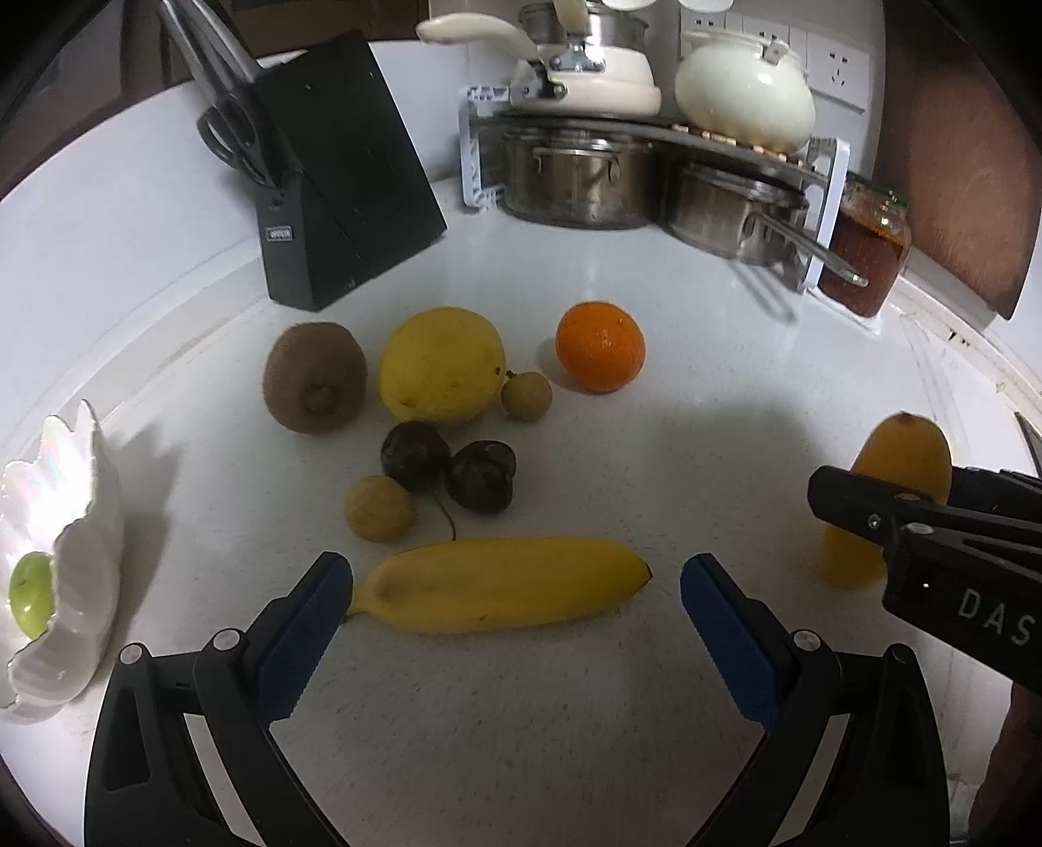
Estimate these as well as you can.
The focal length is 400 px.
Q: In the wrist camera's frame, what's the left/right, up/down and forward/back translation from the banana at x=479, y=584 to the black knife block at x=352, y=207? (Unit: metres)
A: 0.117 left, 0.227 up and 0.142 forward
Q: The orange at x=598, y=342 is the goal; which way does the banana move relative to the camera: farther or closer?
A: farther
Q: From the camera's view, does the black knife block at x=352, y=207 sit to the right or to the left of the orange at x=598, y=342?
A: left
Q: Compared with the black knife block at x=352, y=207, is the lemon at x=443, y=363 farther from the camera or closer to it?
A: closer
Q: Would a 0.022 meters gap between the fingers be too small for the lemon?
A: Yes.
Q: Vertical direction only, in the image: which way is the lemon from the black knife block at x=352, y=207, up or down?
A: down
